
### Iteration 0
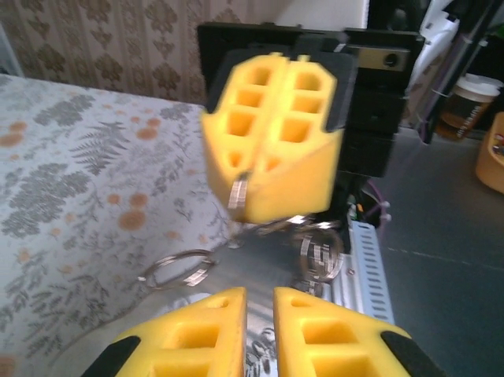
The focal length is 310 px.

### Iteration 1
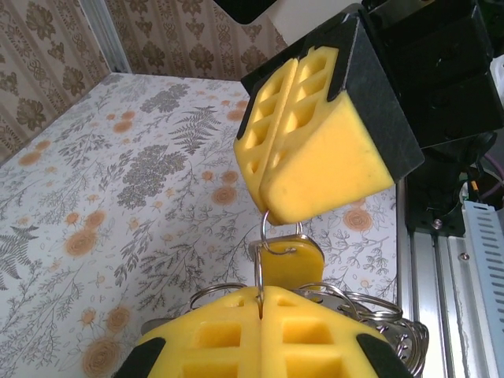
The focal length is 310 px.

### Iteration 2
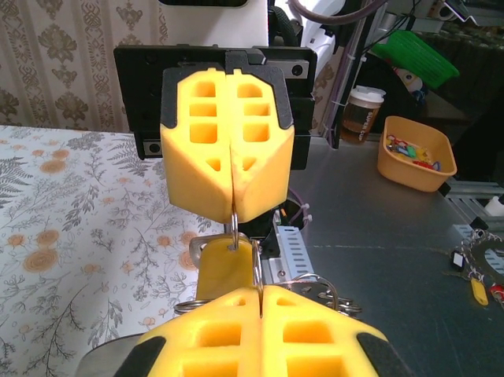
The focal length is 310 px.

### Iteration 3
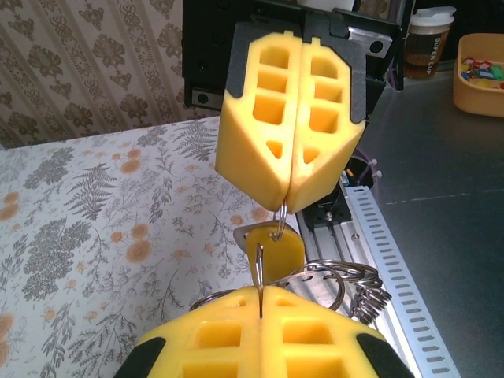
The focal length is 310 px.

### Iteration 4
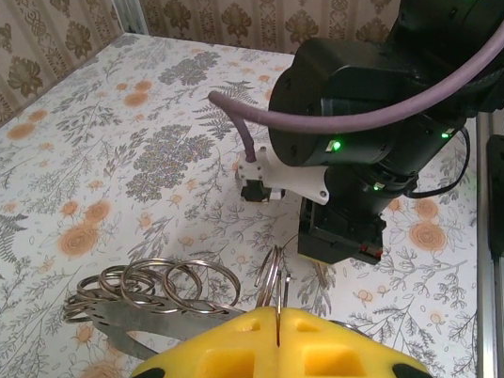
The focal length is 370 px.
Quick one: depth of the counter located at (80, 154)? Around 0.543 m
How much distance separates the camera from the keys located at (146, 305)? Around 0.134 m
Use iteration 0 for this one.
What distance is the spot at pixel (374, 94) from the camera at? Around 0.143 m
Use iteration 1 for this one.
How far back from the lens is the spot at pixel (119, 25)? Around 0.784 m
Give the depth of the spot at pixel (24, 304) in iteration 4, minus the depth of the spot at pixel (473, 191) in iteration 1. -0.068 m
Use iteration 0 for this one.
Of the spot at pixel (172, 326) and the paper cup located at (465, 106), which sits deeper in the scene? The paper cup located at (465, 106)
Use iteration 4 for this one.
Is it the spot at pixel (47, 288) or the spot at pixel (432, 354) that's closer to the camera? The spot at pixel (432, 354)
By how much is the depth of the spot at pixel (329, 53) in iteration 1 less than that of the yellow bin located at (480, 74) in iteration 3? 0.585 m
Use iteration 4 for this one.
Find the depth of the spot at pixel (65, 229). Around 0.451 m
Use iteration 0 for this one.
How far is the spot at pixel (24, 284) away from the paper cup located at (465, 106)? Around 0.862 m
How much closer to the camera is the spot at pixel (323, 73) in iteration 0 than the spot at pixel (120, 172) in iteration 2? 0.467 m
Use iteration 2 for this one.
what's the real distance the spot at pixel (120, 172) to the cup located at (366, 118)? Around 0.590 m
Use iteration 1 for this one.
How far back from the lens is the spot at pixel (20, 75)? Around 0.628 m
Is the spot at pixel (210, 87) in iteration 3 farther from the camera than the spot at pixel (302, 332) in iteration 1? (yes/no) Yes
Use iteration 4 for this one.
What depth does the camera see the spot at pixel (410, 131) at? Around 0.216 m
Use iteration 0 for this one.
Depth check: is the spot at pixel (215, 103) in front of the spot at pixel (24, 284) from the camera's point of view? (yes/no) Yes
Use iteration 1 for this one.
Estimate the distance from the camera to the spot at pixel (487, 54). Around 0.108 m
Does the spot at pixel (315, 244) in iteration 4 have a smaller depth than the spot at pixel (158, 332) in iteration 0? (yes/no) No
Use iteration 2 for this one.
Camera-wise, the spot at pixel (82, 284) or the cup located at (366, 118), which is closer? The spot at pixel (82, 284)
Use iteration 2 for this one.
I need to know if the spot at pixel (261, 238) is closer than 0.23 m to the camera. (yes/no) No
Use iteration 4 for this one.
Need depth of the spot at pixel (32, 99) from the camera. Around 0.684 m
